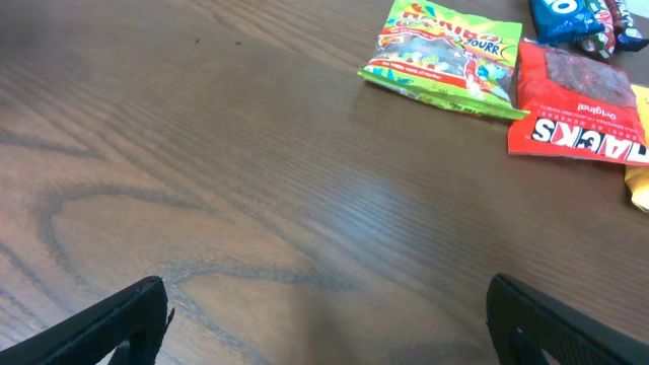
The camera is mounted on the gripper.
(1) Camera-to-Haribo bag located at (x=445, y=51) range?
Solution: 12.0 inches
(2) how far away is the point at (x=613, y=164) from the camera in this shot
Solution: 11.1 inches
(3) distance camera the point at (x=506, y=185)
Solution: 10.1 inches
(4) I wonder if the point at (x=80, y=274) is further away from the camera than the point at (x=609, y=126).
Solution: no
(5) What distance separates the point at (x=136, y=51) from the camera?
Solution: 11.5 inches
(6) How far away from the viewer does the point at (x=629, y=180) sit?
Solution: 10.4 inches
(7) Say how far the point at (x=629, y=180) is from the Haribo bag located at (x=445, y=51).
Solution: 7.3 inches
